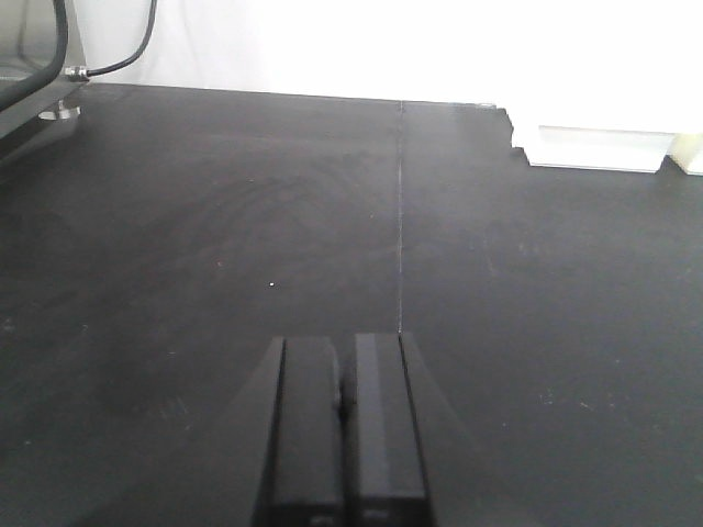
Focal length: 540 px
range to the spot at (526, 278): 40.6 cm
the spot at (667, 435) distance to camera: 28.9 cm
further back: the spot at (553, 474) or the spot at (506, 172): the spot at (506, 172)
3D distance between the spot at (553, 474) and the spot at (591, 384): 7.3 cm
